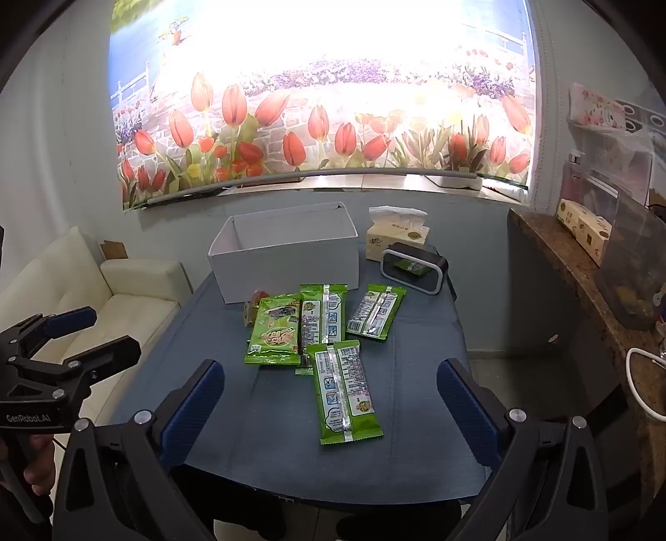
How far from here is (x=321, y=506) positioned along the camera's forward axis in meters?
0.23

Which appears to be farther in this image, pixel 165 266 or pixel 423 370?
pixel 165 266

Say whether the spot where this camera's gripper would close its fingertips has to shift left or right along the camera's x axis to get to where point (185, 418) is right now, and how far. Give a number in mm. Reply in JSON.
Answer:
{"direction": "left", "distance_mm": 51}

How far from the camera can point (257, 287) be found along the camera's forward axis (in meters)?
0.50

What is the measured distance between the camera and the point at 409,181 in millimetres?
731

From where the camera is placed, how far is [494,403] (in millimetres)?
68

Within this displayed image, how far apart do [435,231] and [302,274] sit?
461 millimetres

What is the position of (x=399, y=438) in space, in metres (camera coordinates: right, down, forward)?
(0.090, 0.193, 0.276)

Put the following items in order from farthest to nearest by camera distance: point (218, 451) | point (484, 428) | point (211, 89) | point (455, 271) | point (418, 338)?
point (455, 271) → point (211, 89) → point (418, 338) → point (218, 451) → point (484, 428)

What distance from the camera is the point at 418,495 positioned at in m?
0.21

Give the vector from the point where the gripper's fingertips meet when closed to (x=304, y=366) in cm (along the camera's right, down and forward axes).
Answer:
(-3.7, 8.2, 24.3)

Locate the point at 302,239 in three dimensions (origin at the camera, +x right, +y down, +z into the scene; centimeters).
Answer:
(-6.6, -12.6, 65.6)

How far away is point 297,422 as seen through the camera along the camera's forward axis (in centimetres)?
30.6

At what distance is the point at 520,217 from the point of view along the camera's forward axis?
547 millimetres

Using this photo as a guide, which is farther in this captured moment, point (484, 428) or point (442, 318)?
point (442, 318)

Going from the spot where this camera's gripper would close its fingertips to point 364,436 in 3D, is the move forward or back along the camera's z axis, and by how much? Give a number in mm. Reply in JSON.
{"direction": "forward", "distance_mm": 148}

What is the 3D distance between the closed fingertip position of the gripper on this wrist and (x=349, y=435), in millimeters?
212

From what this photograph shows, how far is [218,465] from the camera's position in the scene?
250 millimetres

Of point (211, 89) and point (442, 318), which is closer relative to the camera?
point (442, 318)

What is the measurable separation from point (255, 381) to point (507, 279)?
86.8cm

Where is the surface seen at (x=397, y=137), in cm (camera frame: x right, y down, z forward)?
(18.6, -40.4, 58.6)

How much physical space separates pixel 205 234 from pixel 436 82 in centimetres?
90.6

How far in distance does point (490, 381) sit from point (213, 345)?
108.3cm

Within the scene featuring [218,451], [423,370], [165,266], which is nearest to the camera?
[218,451]

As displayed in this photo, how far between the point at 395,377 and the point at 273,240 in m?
0.46

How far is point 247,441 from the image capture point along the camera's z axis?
0.927ft

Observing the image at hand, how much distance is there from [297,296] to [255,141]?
48.4cm
